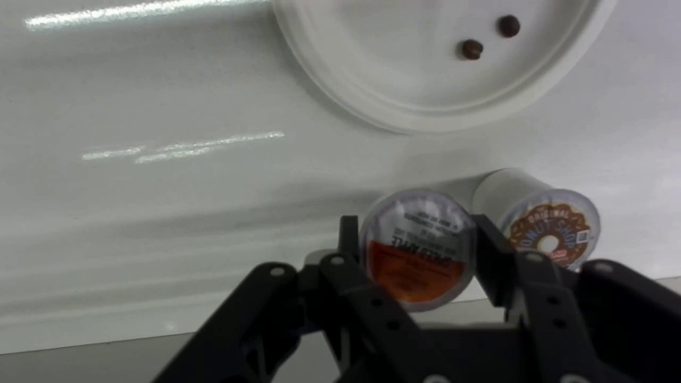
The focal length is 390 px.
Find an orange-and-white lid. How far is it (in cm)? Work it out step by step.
Position in the image: (420, 271)
Endpoints: (374, 205), (466, 286)
Apparent size = √((466 − 374)² + (286 − 205)²) = 123 px
True size ≈ 5.1 cm
Depth = focal length × true size / apparent size = 390 × 5.1 / 123 = 16.2 cm
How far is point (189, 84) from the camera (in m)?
0.188
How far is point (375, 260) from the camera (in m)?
0.164
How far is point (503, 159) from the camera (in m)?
0.210
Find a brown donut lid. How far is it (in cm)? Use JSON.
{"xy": [548, 228], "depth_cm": 17.2}
